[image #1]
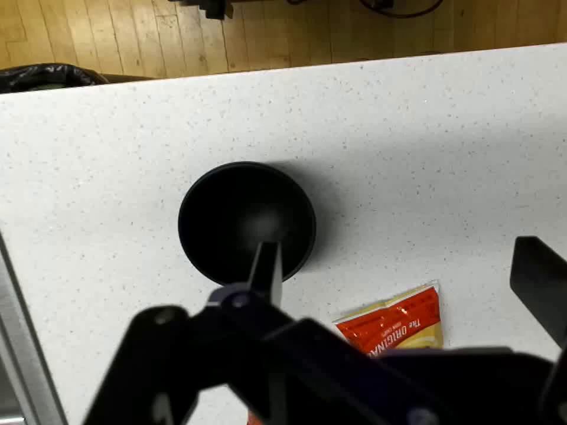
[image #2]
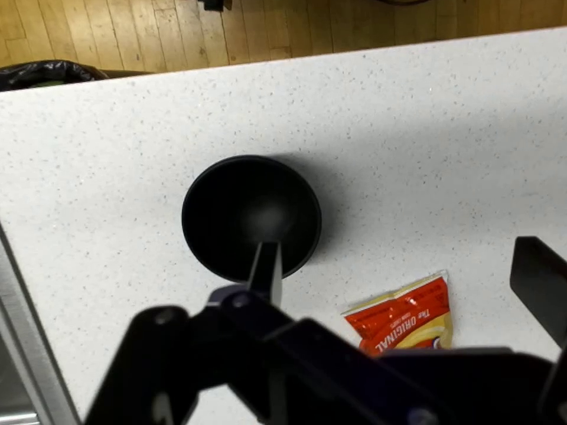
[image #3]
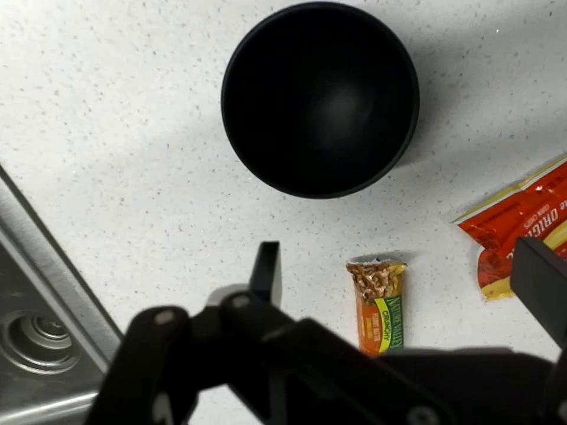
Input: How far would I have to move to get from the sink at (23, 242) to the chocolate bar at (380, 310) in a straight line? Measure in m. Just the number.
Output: 0.317
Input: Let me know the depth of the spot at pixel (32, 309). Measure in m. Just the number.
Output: 0.610
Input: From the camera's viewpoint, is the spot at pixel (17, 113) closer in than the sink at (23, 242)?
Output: Yes
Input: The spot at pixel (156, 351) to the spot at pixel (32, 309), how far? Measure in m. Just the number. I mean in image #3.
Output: 0.608
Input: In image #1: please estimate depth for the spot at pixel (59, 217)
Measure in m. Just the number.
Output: 0.453
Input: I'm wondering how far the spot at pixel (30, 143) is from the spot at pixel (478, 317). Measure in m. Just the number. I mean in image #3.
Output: 0.422
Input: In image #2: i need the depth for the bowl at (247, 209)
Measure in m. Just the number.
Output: 0.437
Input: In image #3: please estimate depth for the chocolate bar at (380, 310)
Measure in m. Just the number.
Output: 0.379
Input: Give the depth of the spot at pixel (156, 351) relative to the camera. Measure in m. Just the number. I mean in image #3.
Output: 0.096
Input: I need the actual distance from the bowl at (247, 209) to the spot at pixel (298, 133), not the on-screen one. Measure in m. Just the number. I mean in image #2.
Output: 0.092
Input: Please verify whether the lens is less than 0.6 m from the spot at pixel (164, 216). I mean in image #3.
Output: Yes
